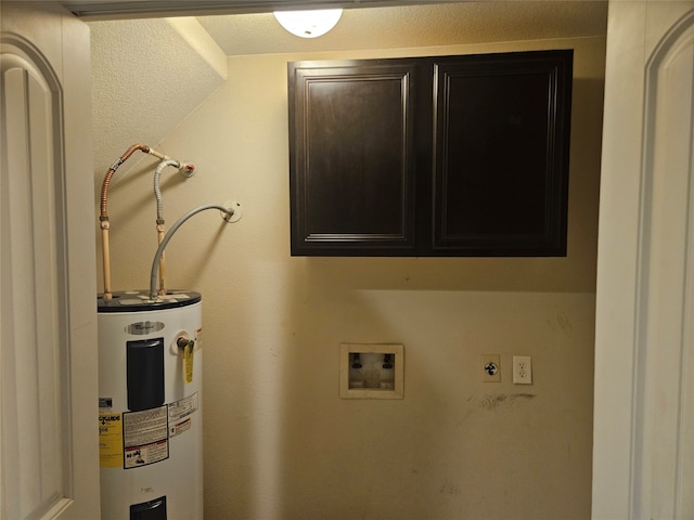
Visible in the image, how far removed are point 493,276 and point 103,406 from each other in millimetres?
1380

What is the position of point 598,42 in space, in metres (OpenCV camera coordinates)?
(0.92, -0.79, 1.35)

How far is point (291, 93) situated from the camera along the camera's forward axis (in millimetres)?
1206

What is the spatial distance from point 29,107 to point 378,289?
1.17 meters

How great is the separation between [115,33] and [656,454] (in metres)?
1.53

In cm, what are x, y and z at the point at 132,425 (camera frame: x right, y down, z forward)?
(-62, 48, 106)

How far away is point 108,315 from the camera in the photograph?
1041 millimetres

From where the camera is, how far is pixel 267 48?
1.43 metres

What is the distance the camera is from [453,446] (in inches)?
59.3

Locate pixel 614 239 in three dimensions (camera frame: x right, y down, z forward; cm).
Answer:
(43, -3, 60)

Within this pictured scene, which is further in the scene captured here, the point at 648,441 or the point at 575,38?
the point at 575,38

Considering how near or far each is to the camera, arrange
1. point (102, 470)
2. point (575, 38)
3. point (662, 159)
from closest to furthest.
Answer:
point (662, 159), point (102, 470), point (575, 38)

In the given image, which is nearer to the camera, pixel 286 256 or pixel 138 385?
pixel 138 385

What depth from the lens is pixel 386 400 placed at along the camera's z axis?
1526 millimetres

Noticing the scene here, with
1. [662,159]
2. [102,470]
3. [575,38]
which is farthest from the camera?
[575,38]

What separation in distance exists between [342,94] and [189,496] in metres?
1.39

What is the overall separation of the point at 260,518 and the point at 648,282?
1.70m

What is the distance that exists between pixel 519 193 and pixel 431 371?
2.53 feet

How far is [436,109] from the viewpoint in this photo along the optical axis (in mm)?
1162

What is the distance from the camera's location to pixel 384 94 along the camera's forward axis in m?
1.18

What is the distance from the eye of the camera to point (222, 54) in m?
1.45

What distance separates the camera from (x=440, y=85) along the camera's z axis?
1158 millimetres

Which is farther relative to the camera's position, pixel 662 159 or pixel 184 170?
pixel 184 170
